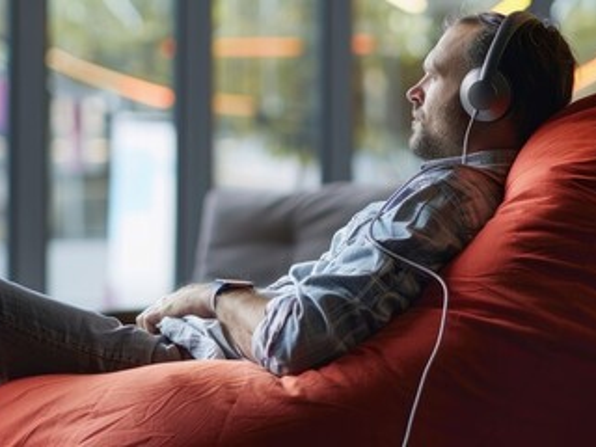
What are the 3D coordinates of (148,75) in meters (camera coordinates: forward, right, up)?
(6.69, -0.54, 0.53)

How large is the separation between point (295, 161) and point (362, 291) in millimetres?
4811

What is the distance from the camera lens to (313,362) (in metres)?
2.50

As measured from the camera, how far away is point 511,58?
2652 mm

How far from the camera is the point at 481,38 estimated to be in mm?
2704

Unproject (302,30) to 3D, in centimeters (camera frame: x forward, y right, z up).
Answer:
(725, 2, 75)

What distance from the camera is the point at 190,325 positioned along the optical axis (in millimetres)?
2906

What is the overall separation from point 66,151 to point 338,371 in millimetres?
4056

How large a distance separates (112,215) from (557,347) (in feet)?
14.2

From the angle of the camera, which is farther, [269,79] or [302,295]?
[269,79]

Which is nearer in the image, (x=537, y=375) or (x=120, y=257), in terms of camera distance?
(x=537, y=375)

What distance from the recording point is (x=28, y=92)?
616cm

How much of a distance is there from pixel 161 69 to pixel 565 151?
428 cm

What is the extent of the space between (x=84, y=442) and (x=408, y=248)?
19.8 inches

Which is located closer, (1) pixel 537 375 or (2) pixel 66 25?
(1) pixel 537 375

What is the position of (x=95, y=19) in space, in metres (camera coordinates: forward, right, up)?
(6.51, -0.70, 0.71)

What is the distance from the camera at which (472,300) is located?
8.11 ft

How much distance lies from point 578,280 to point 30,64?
394 centimetres

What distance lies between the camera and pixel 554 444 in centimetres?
243

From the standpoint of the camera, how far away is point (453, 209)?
2.58 m

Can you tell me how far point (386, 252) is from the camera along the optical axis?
2.51 m
